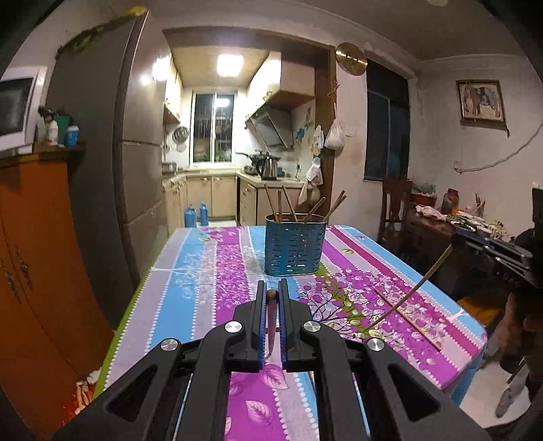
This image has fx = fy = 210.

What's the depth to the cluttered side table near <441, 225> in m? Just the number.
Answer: 1.00
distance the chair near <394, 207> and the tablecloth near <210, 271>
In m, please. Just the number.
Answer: 2.06
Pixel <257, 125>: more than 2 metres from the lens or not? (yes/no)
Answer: Yes
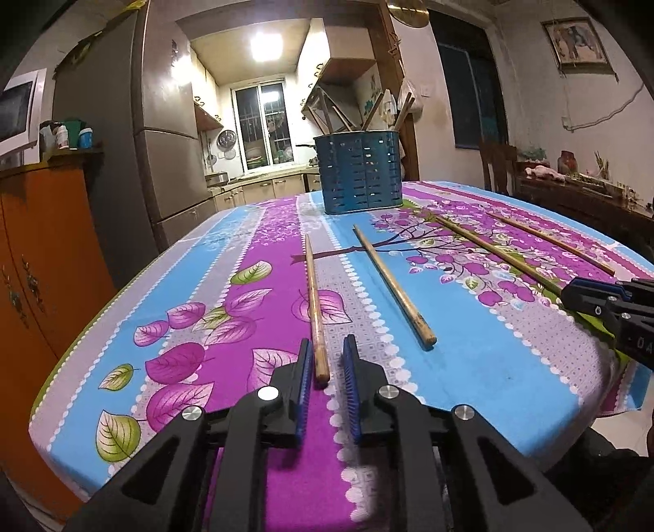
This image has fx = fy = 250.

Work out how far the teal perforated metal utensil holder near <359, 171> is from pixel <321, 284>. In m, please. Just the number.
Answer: 0.27
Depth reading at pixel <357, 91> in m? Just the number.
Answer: 1.92
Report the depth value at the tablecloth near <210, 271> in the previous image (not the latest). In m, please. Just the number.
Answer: 0.52
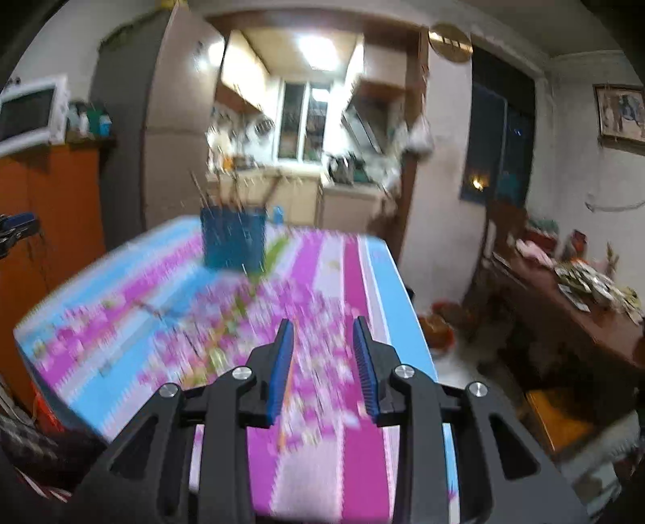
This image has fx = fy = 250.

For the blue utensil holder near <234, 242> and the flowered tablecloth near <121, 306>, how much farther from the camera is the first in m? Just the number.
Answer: 0.14
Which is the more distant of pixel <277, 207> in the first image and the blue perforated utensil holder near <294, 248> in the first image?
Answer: pixel <277, 207> in the first image
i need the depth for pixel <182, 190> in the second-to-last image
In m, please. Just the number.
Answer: 0.90
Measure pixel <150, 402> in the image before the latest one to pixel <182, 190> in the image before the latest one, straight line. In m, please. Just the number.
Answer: 1.05
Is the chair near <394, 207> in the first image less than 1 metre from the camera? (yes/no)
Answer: No
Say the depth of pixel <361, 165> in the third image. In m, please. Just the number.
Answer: 2.23
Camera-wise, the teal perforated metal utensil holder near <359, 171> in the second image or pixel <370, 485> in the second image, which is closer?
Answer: pixel <370, 485> in the second image
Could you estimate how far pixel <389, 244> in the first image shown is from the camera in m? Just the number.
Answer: 1.89
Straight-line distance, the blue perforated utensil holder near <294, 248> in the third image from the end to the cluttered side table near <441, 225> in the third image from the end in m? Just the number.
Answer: 1.15
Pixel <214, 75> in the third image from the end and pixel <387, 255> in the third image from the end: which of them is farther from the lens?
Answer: pixel <214, 75> in the third image from the end
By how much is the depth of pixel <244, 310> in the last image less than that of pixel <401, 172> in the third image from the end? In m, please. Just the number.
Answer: 1.66
